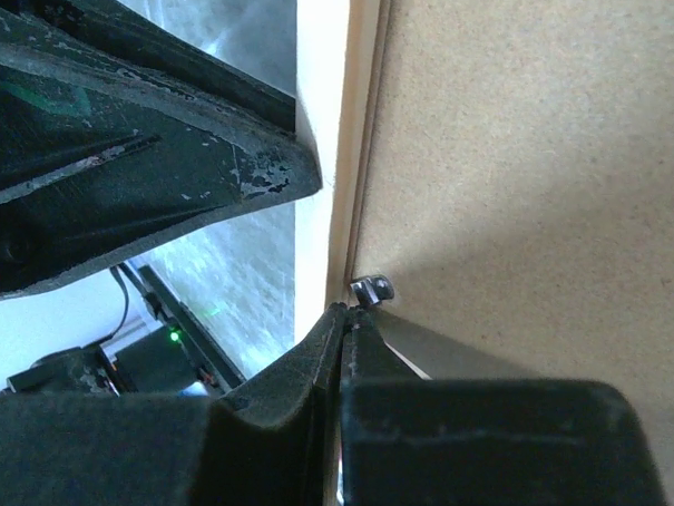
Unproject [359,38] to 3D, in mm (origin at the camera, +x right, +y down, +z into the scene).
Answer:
(4, -40, 90)

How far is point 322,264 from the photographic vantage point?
138 millimetres

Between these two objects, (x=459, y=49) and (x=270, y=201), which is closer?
(x=459, y=49)

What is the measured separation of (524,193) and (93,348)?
0.43 meters

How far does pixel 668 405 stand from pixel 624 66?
5.7 cm

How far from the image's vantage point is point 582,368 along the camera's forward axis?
0.299 ft

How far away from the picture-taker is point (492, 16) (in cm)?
7.2

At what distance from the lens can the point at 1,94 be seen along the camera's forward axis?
99 millimetres

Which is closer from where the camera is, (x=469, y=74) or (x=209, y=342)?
(x=469, y=74)

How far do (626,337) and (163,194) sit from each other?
10.1 centimetres

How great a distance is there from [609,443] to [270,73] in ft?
0.47

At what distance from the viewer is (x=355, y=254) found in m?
0.14

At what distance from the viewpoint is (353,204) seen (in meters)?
0.12

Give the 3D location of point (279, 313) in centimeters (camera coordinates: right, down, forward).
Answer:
(-2.9, 3.1, 24.9)

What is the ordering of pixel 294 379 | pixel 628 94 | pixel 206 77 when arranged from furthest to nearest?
pixel 206 77, pixel 294 379, pixel 628 94

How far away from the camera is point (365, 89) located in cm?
10.0

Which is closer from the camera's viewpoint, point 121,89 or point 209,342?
point 121,89

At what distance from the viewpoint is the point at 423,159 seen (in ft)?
0.32

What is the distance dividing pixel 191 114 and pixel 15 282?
2.46 inches

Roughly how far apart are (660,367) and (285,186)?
83 mm

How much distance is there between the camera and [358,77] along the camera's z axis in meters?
0.10

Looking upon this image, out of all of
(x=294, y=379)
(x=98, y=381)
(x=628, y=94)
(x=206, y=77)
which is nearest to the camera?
(x=628, y=94)

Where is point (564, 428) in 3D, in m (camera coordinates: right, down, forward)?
(0.015, 0.012, 0.031)
